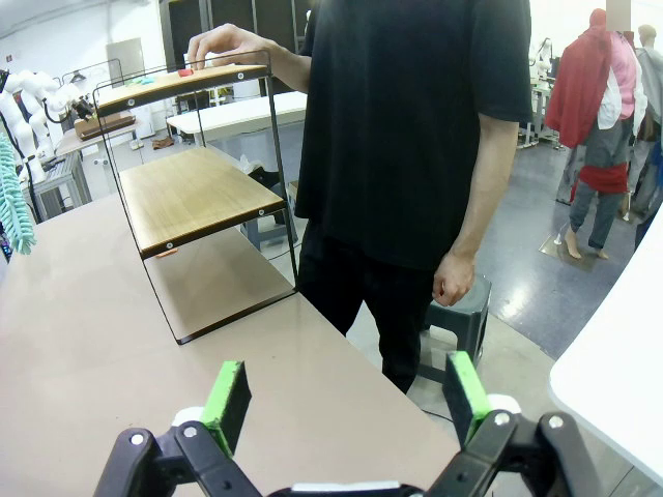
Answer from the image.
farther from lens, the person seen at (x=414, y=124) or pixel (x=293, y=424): The person seen at (x=414, y=124)
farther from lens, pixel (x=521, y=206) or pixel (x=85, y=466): Pixel (x=521, y=206)
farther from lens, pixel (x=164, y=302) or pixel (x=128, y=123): Pixel (x=128, y=123)
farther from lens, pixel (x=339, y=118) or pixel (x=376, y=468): Pixel (x=339, y=118)
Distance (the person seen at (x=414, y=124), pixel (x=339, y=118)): 141 millimeters
